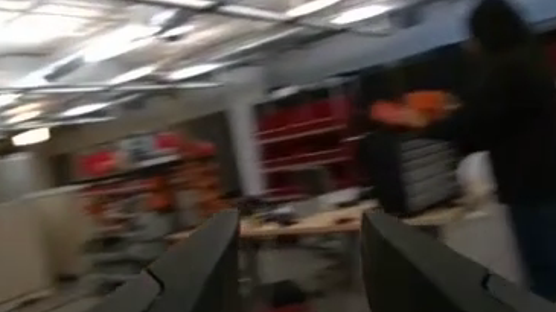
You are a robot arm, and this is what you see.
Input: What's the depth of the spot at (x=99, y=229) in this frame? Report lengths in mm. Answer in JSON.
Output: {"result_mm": 3998}
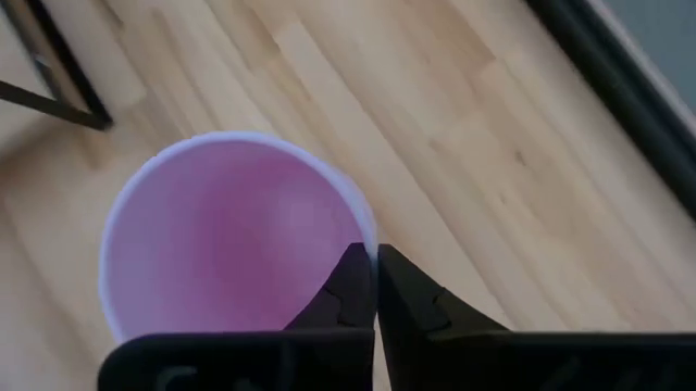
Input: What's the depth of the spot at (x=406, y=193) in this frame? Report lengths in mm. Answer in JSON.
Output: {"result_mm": 238}
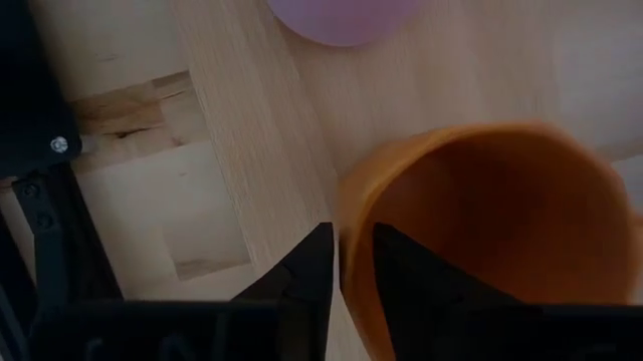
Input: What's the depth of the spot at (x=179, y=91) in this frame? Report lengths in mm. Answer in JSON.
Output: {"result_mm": 214}
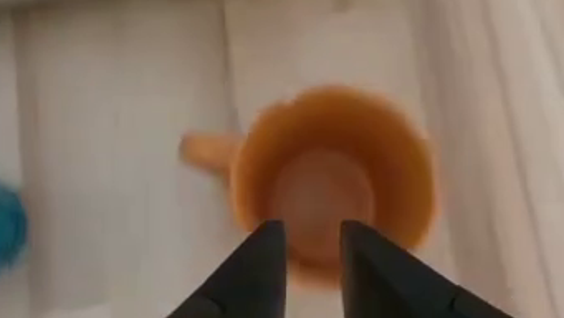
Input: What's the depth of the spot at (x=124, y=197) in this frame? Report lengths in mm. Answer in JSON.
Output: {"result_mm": 323}
